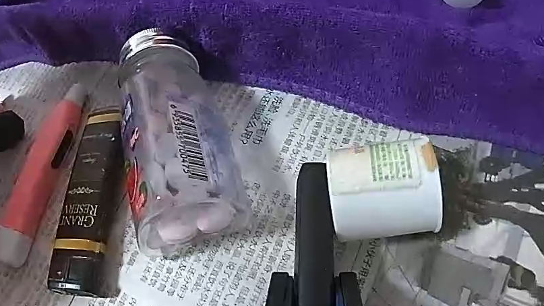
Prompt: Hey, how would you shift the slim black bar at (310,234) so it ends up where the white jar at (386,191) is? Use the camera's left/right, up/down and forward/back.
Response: Right 0.02 meters; up 0.01 meters; forward 0.00 meters.

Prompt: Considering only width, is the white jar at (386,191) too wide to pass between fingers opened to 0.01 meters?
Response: Yes.

